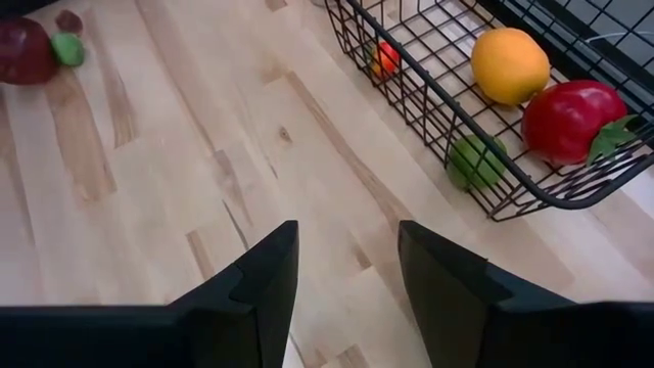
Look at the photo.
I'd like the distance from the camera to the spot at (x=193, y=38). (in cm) 40.4 cm
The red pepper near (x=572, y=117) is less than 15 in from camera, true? yes
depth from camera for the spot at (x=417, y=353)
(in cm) 25.2 cm
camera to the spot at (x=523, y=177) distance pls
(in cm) 17.0 cm
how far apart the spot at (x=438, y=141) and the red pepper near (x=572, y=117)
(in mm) 106 mm
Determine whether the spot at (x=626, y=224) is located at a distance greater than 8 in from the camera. yes
